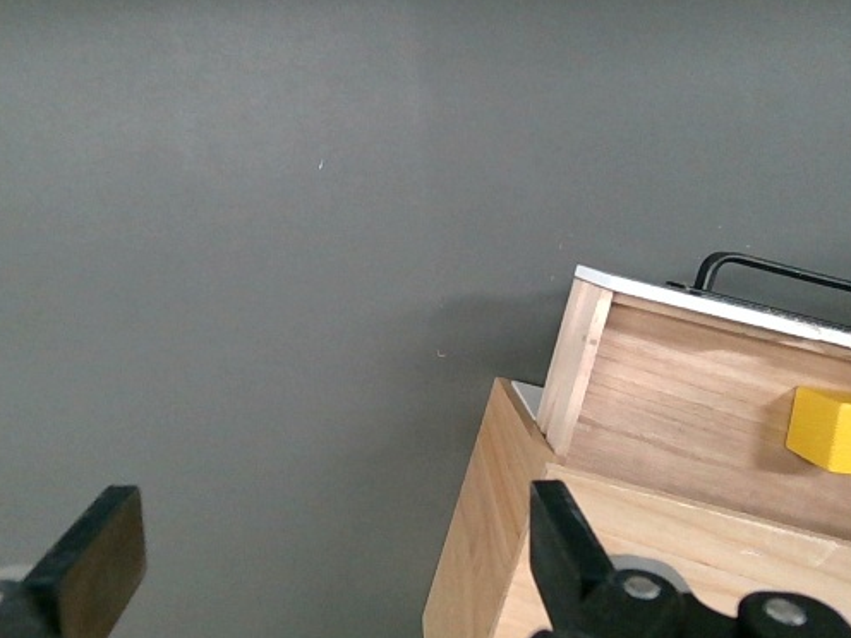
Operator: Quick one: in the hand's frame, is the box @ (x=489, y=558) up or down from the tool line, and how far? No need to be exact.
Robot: Down: 7 in
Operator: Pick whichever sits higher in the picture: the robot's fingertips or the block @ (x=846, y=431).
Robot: The block @ (x=846, y=431)
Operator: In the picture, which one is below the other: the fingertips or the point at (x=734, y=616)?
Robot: The point at (x=734, y=616)
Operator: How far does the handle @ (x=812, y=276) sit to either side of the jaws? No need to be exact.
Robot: Right: 12 in
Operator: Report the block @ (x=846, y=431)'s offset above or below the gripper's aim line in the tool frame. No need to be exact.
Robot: Down: 3 in
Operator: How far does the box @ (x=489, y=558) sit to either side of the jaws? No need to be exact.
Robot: Right: 4 in
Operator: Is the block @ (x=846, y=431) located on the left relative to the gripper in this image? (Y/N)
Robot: N
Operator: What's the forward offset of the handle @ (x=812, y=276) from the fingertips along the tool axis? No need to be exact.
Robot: 12 in
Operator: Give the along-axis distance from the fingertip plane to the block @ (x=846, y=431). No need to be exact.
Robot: 11 in
